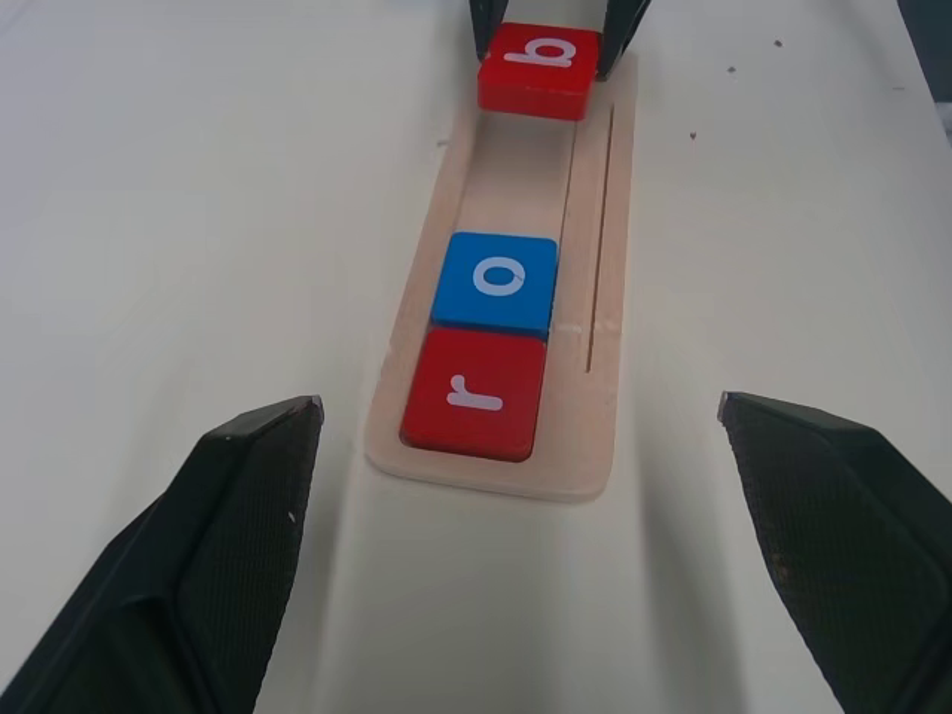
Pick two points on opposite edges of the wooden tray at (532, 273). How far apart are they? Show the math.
True span ≈ 5.4 cm
Edges: (412, 264), (624, 281)
Apparent span = √((624 - 412)² + (281 - 264)²) = 213 px
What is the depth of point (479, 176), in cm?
17.0
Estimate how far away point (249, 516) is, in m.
0.072
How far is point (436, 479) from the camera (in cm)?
12.3
